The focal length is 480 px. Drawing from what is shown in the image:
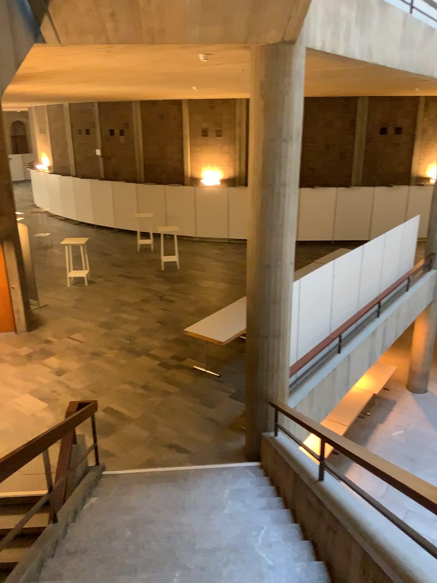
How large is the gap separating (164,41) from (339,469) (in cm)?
389

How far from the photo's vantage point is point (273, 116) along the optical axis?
4.72 metres

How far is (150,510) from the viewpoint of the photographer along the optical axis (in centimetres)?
428

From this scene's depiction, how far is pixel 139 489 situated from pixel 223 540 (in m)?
1.43

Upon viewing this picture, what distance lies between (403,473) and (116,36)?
4093 millimetres

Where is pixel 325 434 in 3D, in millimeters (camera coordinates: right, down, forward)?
(730, 1014, 3279)

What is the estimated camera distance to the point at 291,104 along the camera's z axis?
15.1 ft

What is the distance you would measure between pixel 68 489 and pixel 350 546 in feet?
9.34

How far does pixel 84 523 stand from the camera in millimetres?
4035

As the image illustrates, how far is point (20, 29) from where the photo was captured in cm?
377

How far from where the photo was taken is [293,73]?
14.9 feet

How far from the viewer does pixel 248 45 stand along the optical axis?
4508mm

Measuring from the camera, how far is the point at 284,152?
4746mm

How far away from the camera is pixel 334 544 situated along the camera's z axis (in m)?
2.96

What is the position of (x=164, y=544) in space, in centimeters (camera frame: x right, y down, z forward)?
(-40, 193, 362)

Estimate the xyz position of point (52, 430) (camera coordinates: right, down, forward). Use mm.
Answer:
(-1172, 1030, 3436)
